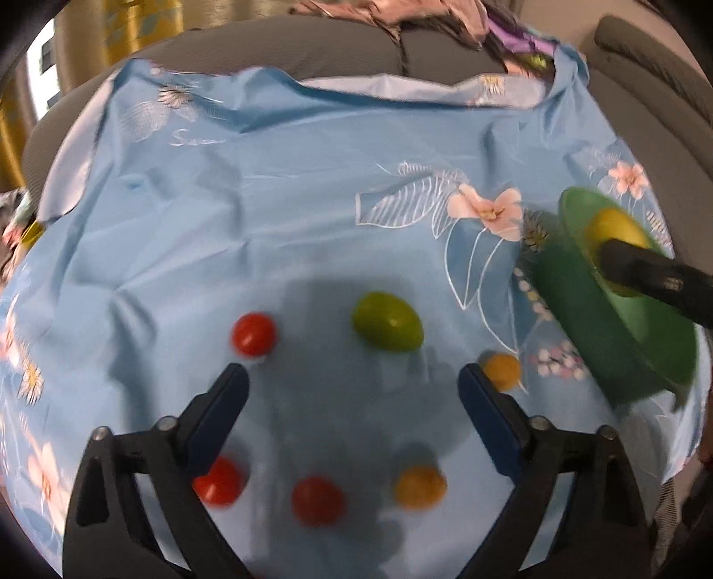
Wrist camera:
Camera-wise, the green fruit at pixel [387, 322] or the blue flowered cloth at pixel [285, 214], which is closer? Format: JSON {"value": "green fruit"}
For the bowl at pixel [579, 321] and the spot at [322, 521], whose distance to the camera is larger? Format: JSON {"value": "bowl at pixel [579, 321]"}
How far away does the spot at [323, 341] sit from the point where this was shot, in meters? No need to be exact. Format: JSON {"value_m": 0.17}
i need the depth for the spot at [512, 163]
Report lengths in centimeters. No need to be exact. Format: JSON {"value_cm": 33}
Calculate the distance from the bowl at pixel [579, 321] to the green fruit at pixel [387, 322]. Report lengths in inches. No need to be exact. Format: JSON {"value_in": 5}
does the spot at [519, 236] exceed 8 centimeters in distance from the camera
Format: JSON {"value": true}
